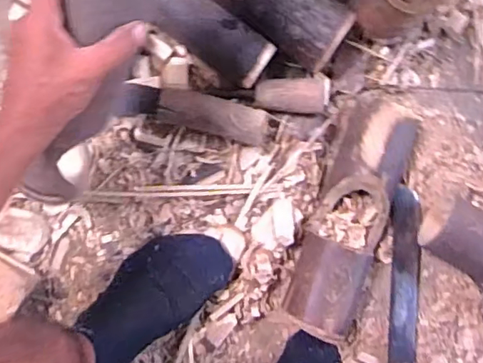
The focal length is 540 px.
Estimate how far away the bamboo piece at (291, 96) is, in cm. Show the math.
Endpoints: (254, 102), (330, 92)
True size ≈ 9.3 cm
Apparent size = √((330 − 254)² + (102 − 92)²) = 77 px
Depth = focal length × true size ÷ apparent size = 540 × 9.3 ÷ 77 = 65.2 cm
